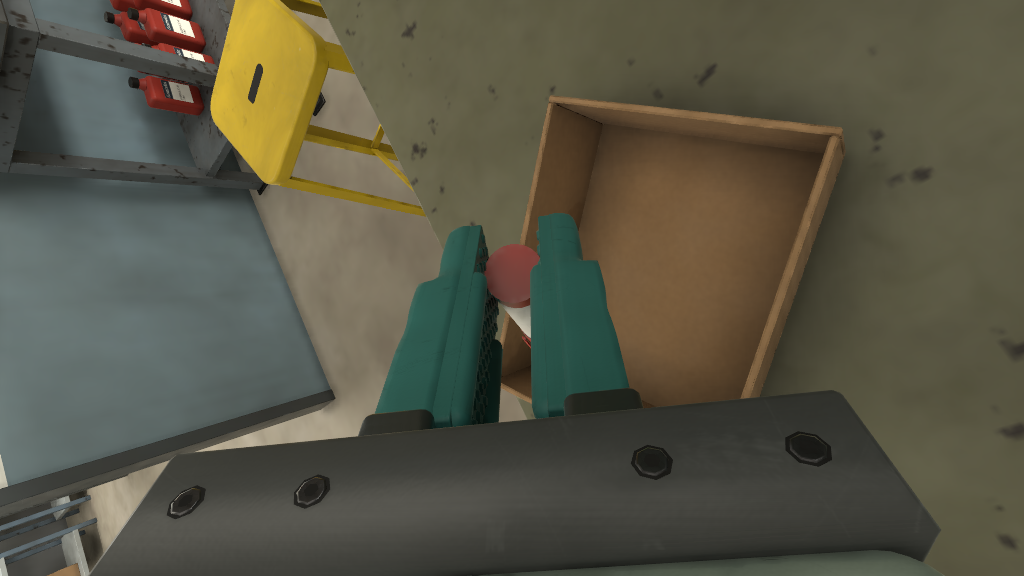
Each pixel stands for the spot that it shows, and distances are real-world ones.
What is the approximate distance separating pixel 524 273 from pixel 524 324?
4.3cm

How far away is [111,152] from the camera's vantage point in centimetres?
179.2

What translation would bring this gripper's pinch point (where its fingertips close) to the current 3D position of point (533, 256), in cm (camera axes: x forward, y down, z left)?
(-1.4, 0.0, -0.4)

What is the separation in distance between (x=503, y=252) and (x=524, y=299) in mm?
15

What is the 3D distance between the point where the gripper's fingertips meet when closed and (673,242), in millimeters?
226

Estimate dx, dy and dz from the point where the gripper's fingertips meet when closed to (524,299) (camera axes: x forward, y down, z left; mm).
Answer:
(-16, 12, -2)

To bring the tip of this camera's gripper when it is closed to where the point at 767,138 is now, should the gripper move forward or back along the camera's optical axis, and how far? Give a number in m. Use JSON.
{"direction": "forward", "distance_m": 0.124}

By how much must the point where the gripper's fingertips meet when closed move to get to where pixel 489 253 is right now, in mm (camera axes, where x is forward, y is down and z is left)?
(294, -22, 22)

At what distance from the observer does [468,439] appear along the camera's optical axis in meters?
0.067

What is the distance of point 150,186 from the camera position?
1831mm

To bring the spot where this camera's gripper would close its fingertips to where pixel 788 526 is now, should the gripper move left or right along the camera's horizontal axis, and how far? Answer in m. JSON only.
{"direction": "right", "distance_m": 0.027}

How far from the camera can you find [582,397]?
80mm

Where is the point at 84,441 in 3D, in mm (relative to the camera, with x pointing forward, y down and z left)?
(1337, 416, 1158)

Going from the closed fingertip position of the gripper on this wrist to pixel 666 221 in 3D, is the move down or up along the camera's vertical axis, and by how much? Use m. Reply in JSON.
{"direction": "up", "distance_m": 0.038}

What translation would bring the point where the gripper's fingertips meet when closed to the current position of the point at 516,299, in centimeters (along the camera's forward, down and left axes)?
(-1.6, 1.2, 0.0)

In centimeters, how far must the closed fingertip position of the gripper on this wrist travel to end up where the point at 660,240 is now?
22.7

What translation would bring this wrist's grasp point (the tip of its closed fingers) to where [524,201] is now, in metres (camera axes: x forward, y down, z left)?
(0.267, -0.065, -0.009)

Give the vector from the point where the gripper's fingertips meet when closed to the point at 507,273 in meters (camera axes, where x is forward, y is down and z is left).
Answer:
(-0.014, 0.005, 0.003)

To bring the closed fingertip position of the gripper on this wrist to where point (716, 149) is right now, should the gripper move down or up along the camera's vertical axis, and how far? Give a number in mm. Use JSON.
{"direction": "up", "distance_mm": 83}
